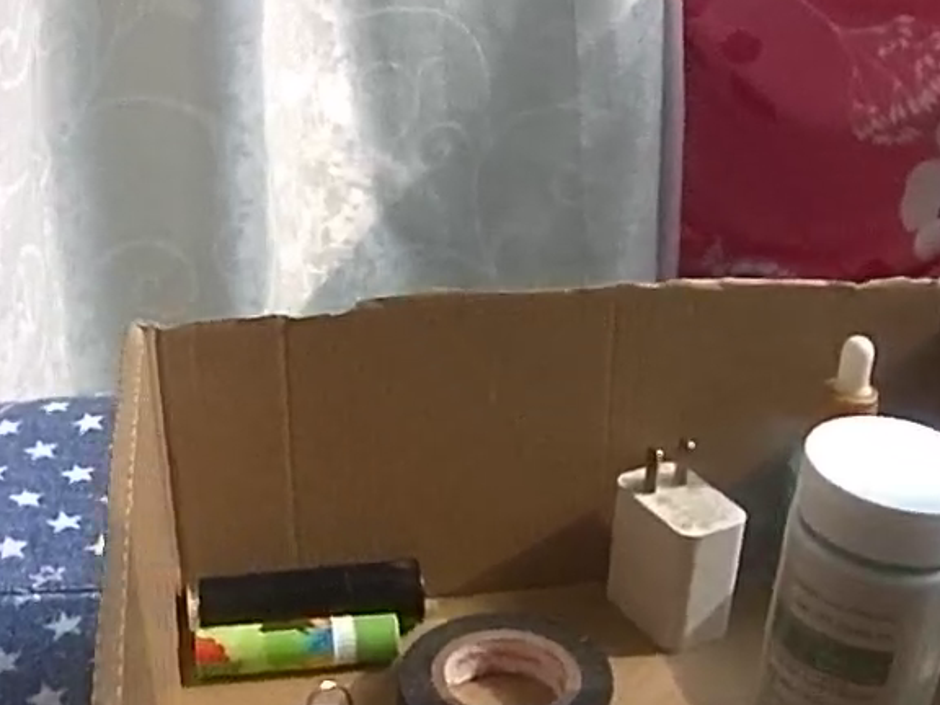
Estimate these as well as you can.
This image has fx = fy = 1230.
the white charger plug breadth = 0.043 m.
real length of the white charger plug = 0.071 m.
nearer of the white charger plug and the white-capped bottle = The white-capped bottle.
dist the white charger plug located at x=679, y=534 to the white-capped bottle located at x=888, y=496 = 0.102 m.
